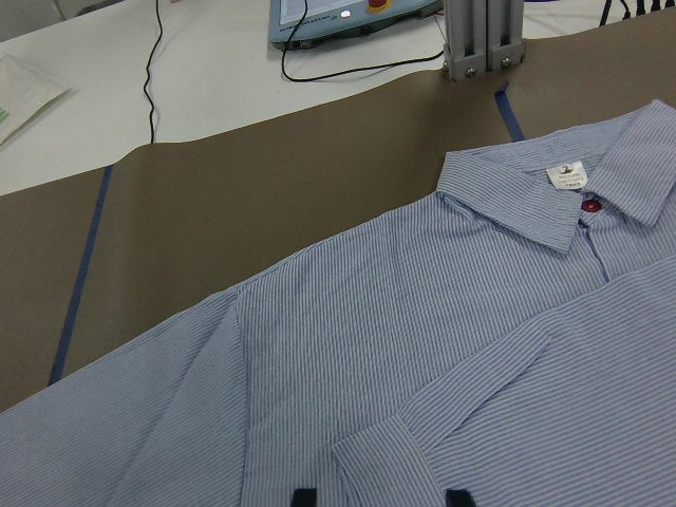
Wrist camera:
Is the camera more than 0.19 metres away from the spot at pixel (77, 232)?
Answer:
Yes.
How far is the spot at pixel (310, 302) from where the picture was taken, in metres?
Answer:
0.362 metres.
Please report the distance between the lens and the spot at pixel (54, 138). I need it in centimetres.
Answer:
79.3 centimetres.
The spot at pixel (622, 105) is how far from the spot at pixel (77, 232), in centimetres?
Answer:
50.2 centimetres.
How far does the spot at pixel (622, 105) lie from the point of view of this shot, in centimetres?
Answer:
39.7 centimetres.
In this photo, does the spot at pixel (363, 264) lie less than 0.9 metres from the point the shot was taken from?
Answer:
Yes.
